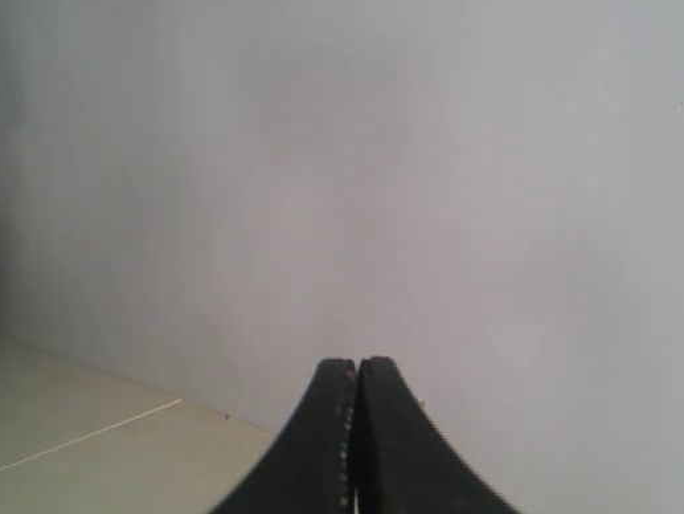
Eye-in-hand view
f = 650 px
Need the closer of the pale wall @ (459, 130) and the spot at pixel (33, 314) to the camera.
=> the pale wall @ (459, 130)
